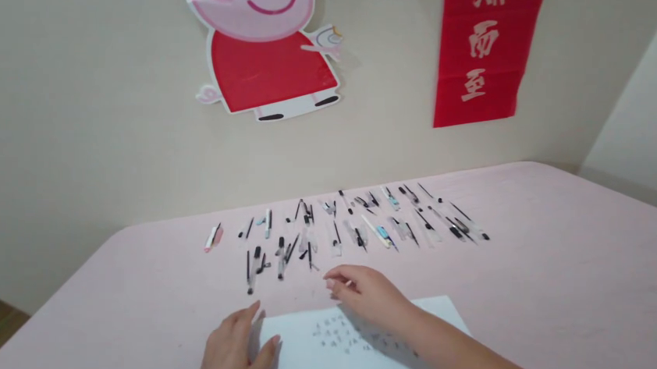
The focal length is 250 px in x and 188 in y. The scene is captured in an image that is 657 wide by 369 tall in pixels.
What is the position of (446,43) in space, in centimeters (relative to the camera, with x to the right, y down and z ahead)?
(24.2, -38.3, 45.2)

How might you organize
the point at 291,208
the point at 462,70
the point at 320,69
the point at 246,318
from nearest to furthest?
the point at 246,318 < the point at 320,69 < the point at 462,70 < the point at 291,208

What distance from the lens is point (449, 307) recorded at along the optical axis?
0.404 meters

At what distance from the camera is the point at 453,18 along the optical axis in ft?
1.368

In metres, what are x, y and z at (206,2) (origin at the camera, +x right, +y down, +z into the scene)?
(-0.199, -0.391, 0.334)

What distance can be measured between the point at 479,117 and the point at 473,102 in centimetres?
6.1

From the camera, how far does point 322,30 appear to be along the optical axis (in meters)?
0.394

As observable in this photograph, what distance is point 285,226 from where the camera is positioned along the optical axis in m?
0.612

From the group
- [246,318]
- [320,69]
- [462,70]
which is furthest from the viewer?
[462,70]

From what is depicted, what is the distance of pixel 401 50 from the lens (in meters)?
0.448

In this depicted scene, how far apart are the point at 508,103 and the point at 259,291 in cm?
77.1

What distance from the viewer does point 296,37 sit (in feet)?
1.286

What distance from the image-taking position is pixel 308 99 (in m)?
0.493

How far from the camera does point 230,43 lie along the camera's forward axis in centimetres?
38.4

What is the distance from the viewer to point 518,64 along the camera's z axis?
510 mm

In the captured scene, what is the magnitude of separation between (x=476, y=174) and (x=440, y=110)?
29.5 centimetres

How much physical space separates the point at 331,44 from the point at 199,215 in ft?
2.154

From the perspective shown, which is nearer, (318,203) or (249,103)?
(249,103)

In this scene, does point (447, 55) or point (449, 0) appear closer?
point (449, 0)

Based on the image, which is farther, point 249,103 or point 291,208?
point 291,208

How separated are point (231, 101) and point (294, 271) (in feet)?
1.502

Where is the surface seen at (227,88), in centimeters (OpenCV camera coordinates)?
(-20.3, -25.3, 44.9)

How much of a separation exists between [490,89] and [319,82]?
16.04 inches
